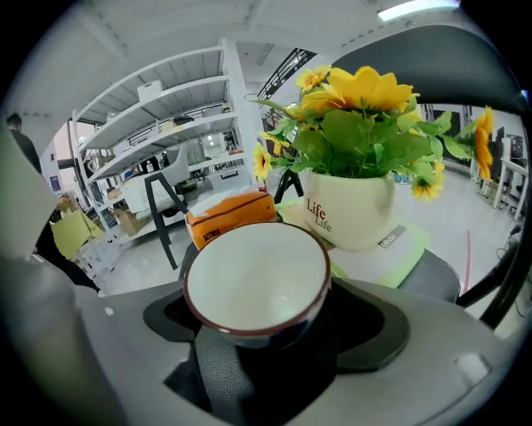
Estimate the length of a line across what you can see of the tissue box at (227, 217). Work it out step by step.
Real span ≈ 14.9 cm
Edge pixels: (189, 232), (272, 200)
Span in the image = √((272 - 189)² + (232 - 200)²) = 89 px
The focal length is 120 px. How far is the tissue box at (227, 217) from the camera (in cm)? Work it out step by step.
Distance = focal length × real span / span in the image = 120 × 14.9 / 89 = 20.1 cm
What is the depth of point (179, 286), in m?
0.07
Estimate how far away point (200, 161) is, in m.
1.09
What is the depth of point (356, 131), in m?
0.07
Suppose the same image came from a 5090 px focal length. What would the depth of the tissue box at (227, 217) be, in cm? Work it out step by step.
Distance = focal length × real span / span in the image = 5090 × 14.9 / 89 = 852.1 cm
